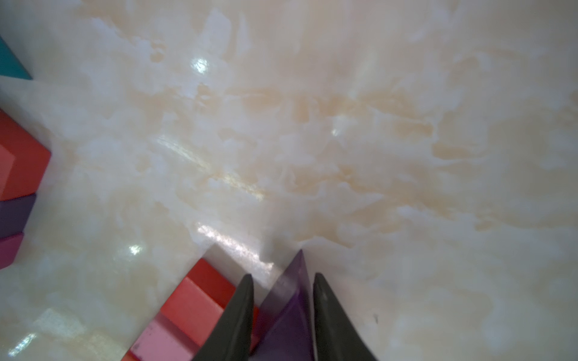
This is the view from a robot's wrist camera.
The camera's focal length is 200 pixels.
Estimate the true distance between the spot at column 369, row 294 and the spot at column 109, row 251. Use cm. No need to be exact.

Roughly 15 centimetres.

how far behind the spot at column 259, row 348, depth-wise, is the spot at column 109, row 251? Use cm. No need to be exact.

Roughly 4 centimetres.

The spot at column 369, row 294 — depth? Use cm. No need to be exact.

Roughly 10 centimetres.

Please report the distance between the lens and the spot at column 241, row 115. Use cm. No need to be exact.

Roughly 10 centimetres.

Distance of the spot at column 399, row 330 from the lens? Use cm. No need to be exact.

Roughly 10 centimetres.

